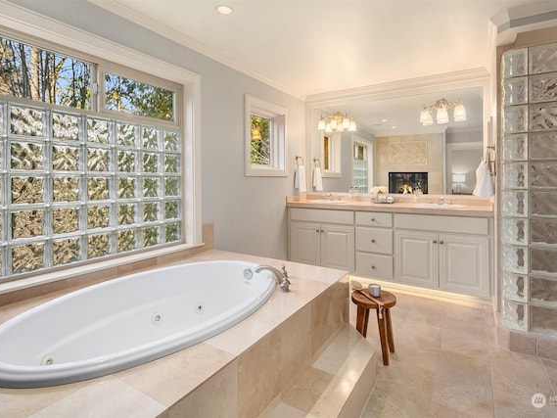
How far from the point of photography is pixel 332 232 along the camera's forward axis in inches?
142

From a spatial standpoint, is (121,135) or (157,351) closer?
(157,351)

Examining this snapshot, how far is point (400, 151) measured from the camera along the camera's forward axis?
12.0ft

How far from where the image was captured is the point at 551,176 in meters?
1.97

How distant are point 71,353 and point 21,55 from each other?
163 centimetres

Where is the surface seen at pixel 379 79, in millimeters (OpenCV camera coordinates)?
(1096, -1401, 3398)

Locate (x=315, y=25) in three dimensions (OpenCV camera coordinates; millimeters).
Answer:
(272, -1324, 2285)

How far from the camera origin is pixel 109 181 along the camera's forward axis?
227cm

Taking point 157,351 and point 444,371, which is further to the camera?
point 444,371

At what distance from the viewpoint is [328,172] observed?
13.8 feet

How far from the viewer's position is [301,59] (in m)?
2.90

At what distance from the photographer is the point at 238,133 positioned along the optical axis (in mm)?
3121

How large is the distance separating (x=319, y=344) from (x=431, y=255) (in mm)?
1828

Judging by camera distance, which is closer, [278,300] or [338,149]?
[278,300]

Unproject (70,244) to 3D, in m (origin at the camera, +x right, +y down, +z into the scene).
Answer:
(-1.31, 0.22, 2.07)

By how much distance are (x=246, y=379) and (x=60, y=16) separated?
2.16 metres

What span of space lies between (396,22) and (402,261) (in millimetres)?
2130

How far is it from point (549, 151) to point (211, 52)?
8.67ft

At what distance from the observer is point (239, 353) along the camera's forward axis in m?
1.18

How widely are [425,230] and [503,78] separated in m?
1.45

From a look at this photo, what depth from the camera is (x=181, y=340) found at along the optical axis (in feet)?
4.08

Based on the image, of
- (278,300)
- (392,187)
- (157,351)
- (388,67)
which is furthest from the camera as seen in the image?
(392,187)

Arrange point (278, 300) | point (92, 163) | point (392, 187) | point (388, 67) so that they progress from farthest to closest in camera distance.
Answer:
point (392, 187), point (388, 67), point (92, 163), point (278, 300)
